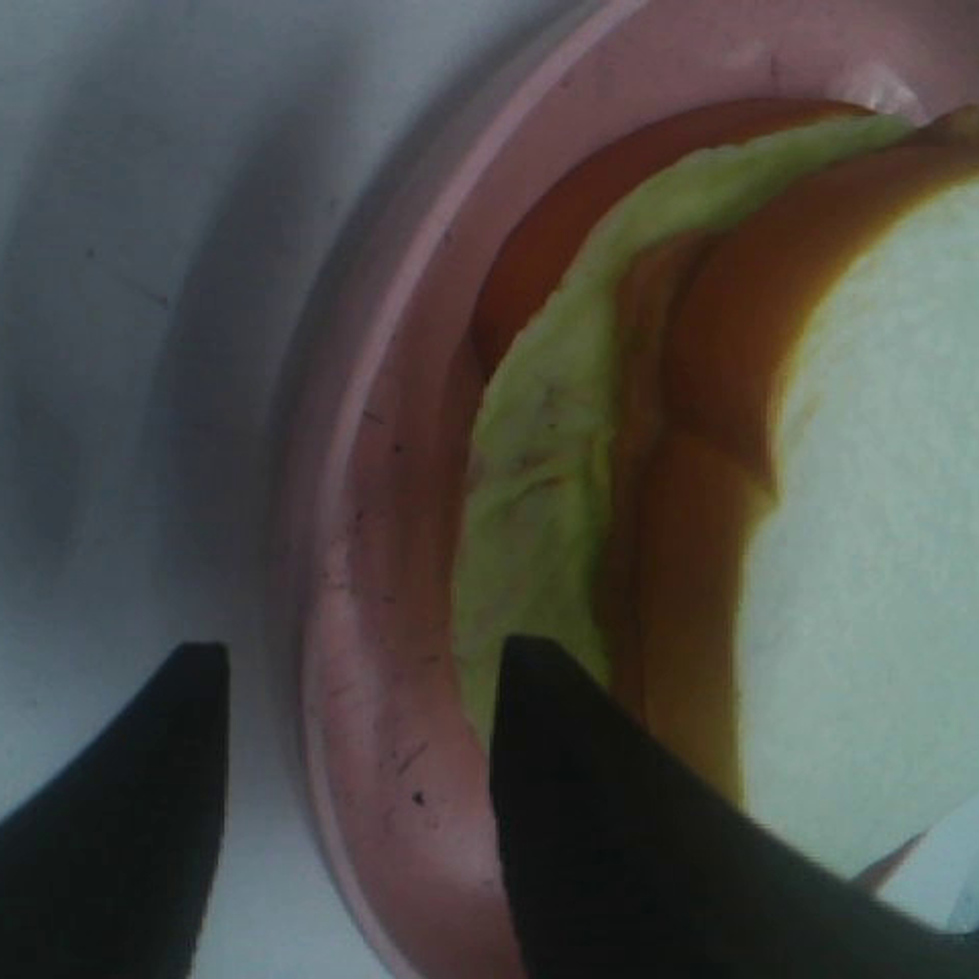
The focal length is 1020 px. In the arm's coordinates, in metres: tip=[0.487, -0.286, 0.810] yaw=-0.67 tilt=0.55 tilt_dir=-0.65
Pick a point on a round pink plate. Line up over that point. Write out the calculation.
Round pink plate: at (364, 510)
Spot straight below the gripper: (190, 551)
Gap right in the image: about 0.027 m
Gap up in the image: about 0.005 m
Image right, in the arm's axes = (cos(yaw), sin(yaw)) = (cos(-0.67), sin(-0.67)) = (0.784, -0.621)
Image up, in the arm's axes = (-sin(yaw), cos(yaw)) = (0.621, 0.784)
Move = gap right * image right + gap up * image up = 0.027 * (0.784, -0.621) + 0.005 * (0.621, 0.784) = (0.024, -0.013) m
New position = tip + move = (0.487, -0.286) + (0.024, -0.013) = (0.511, -0.299) m
Distance to move = sqrt(0.024^2 + (-0.013)^2) = 0.027 m
Already lined up (within 0.02 m)? 0.027 >= 0.02, so no
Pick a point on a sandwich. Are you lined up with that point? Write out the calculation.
Sandwich: at (855, 510)
Spot straight below the gripper: (190, 551)
Gap right in the image: about 0.090 m
Gap up in the image: about 0.007 m
Image right, in the arm's axes = (cos(yaw), sin(yaw)) = (cos(-0.67), sin(-0.67)) = (0.784, -0.621)
Image up, in the arm's axes = (-sin(yaw), cos(yaw)) = (0.621, 0.784)
Move = gap right * image right + gap up * image up = 0.090 * (0.784, -0.621) + 0.007 * (0.621, 0.784) = (0.075, -0.050) m
New position = tip + move = (0.487, -0.286) + (0.075, -0.050) = (0.562, -0.336) m
Distance to move = sqrt(0.075^2 + (-0.050)^2) = 0.090 m
Lined up (within 0.02 m)? 0.090 >= 0.02, so no
